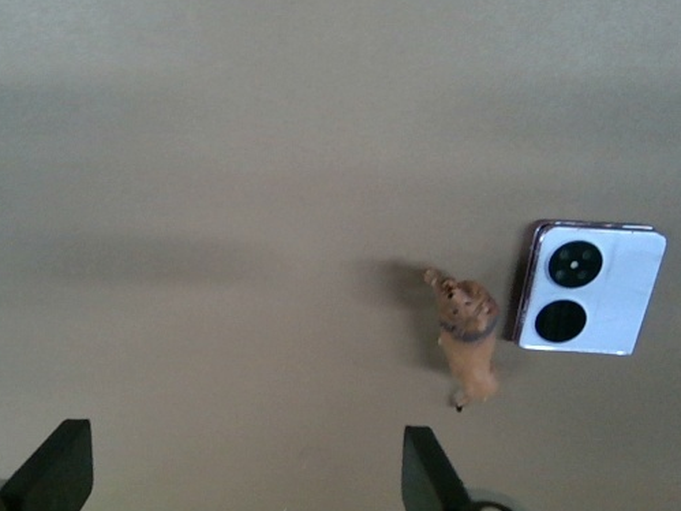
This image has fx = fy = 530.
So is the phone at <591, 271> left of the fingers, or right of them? Right
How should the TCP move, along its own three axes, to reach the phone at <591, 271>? 20.2 cm right, 3.8 cm up, 16.6 cm forward
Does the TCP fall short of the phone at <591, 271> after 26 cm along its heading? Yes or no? No
